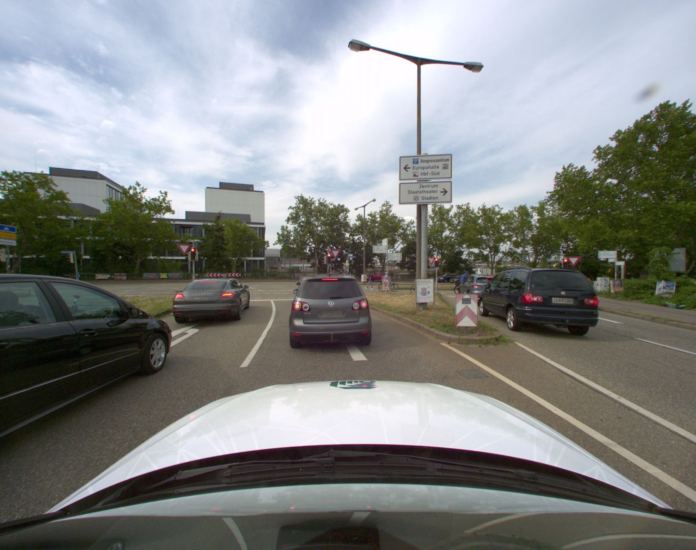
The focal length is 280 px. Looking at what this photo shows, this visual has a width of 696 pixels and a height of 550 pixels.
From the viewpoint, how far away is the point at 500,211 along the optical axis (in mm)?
51660

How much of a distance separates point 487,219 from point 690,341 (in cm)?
5392

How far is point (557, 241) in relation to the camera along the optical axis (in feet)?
178

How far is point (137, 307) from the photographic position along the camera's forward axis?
12.7 feet

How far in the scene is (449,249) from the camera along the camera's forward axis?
167 ft

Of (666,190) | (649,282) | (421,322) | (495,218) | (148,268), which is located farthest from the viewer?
(495,218)

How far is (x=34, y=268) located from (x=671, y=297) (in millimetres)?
59171

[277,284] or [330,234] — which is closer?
[277,284]

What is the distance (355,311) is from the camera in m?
5.59

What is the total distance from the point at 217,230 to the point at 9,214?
68.7 ft

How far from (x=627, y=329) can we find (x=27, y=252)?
181ft

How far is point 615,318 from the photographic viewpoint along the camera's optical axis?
10614 mm

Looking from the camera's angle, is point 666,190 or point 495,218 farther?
point 495,218

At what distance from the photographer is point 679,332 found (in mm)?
7913

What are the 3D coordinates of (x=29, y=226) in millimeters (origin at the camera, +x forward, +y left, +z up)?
(30984, 35254, 5329)

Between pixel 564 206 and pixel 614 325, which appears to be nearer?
pixel 614 325

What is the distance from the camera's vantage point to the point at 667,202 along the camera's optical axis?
1146 inches

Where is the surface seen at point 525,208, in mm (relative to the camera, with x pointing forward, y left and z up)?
(56335, -36064, 13344)

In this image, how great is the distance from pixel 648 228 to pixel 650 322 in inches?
1274

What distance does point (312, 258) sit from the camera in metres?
44.9

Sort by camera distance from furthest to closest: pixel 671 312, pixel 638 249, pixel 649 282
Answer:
1. pixel 638 249
2. pixel 649 282
3. pixel 671 312

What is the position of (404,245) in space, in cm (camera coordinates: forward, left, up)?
(4756, -961, 492)

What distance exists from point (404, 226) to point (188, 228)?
4509 cm
